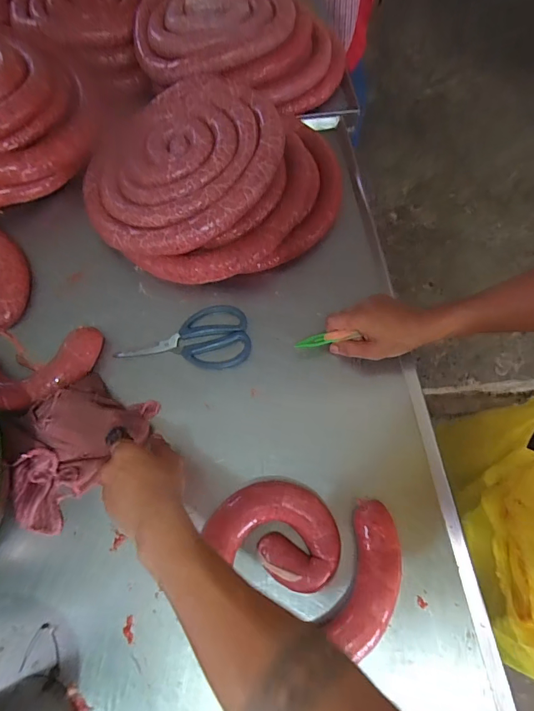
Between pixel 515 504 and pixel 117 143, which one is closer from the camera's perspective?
pixel 515 504

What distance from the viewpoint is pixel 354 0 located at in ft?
3.877

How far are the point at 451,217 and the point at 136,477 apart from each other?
5.629ft

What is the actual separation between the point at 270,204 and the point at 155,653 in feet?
1.911

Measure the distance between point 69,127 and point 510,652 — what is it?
961 mm

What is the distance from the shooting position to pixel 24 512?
48.4 cm

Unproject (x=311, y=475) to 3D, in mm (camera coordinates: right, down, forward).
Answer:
(57, 153, 506)

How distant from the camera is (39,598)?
1.513 ft

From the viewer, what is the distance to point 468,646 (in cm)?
43.8

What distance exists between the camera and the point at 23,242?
2.032ft

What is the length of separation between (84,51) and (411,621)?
0.974 m

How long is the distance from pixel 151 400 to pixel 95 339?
0.114 meters

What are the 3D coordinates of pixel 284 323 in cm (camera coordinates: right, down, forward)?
(2.6, -4.8, 58.7)

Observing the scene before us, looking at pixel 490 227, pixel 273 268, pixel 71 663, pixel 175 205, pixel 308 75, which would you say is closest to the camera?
pixel 71 663

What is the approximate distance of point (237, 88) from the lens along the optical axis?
611 millimetres

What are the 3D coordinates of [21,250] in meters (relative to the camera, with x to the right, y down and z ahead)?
(-0.375, -0.161, 0.609)

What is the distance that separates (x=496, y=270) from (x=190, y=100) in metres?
1.388

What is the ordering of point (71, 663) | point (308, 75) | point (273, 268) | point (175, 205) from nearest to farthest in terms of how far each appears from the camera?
point (71, 663) < point (175, 205) < point (273, 268) < point (308, 75)

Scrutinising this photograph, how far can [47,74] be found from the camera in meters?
0.634

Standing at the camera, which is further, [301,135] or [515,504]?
[301,135]

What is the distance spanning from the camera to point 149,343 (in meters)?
0.570

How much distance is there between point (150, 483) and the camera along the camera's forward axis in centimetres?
37.3
